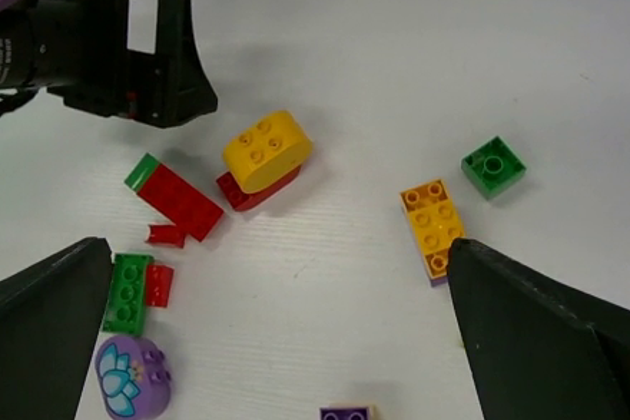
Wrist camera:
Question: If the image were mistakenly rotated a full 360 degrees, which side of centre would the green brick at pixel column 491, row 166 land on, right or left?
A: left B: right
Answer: B

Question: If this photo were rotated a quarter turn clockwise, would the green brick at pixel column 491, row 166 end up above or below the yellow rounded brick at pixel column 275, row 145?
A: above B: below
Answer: B

